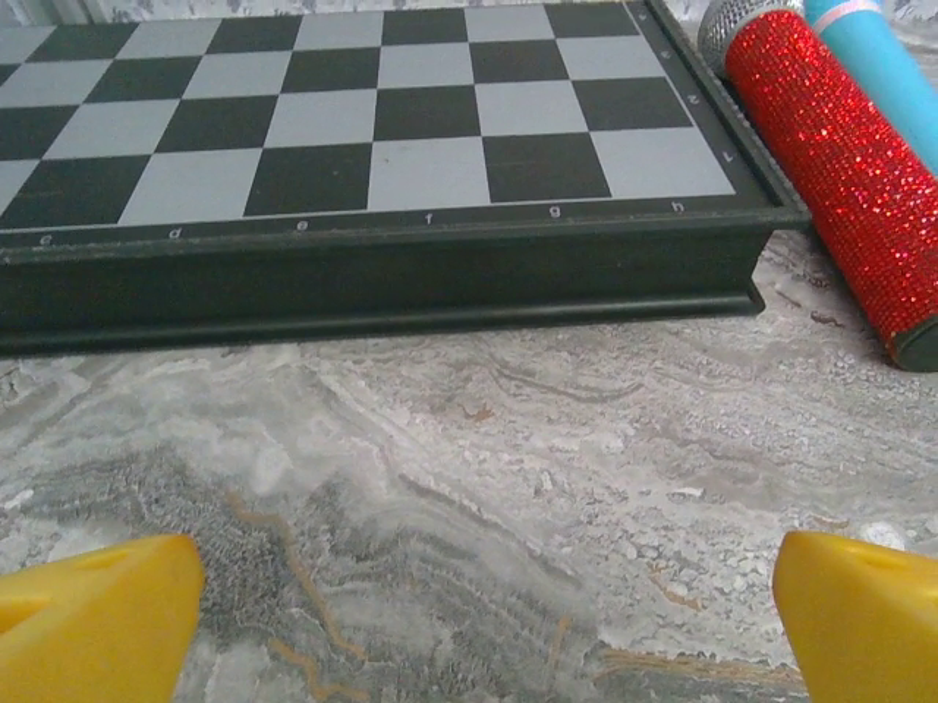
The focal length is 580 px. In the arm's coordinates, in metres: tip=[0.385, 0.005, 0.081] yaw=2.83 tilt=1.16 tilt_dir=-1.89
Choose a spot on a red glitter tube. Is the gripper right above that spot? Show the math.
Red glitter tube: pixel (827, 163)
Spot straight below the gripper: (483, 663)
Offset right in the image ≈ 0.133 m
Offset up in the image ≈ 0.166 m
Image right, in the arm's axes = (cos(yaw), sin(yaw)) = (cos(2.83), sin(2.83)) = (-0.952, 0.307)
Image up, in the arm's axes = (-sin(yaw), cos(yaw)) = (-0.307, -0.952)
Move = offset right × image right + offset up × image up = 0.133 × (-0.952, 0.307) + 0.166 × (-0.307, -0.952) = (-0.178, -0.117) m
New position = tip + move = (0.385, 0.005) + (-0.178, -0.117) = (0.207, -0.112) m
Distance to move = √((-0.178)² + (-0.117)²) = 0.213 m
Lined up (within 0.02 m)? 0.213 ≥ 0.02, so no
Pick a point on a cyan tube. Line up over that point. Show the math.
Cyan tube: pixel (887, 59)
Spot straight below the gripper: (483, 663)
Offset right in the image ≈ 0.187 m
Offset up in the image ≈ 0.241 m
Image right, in the arm's axes = (cos(yaw), sin(yaw)) = (cos(2.83), sin(2.83)) = (-0.952, 0.307)
Image up, in the arm's axes = (-sin(yaw), cos(yaw)) = (-0.307, -0.952)
Move = offset right × image right + offset up × image up = 0.187 × (-0.952, 0.307) + 0.241 × (-0.307, -0.952) = (-0.252, -0.172) m
New position = tip + move = (0.385, 0.005) + (-0.252, -0.172) = (0.133, -0.167) m
Distance to move = √((-0.252)² + (-0.172)²) = 0.305 m
Lined up before the move (within 0.02 m)? 0.305 ≥ 0.02, so no
